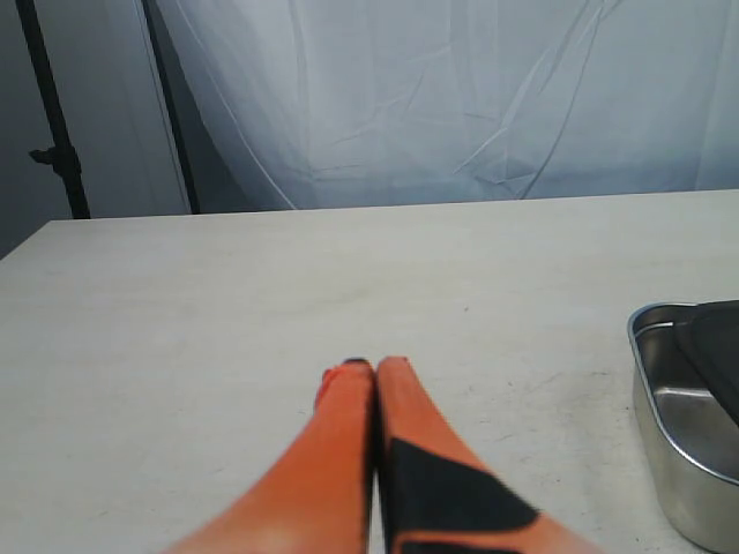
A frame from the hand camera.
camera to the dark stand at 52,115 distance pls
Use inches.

Around 26.1 in

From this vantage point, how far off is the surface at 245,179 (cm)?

Around 79.7 cm

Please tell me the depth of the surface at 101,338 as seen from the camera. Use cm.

Around 46.6 cm

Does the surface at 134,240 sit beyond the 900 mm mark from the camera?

No

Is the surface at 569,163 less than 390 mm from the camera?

No

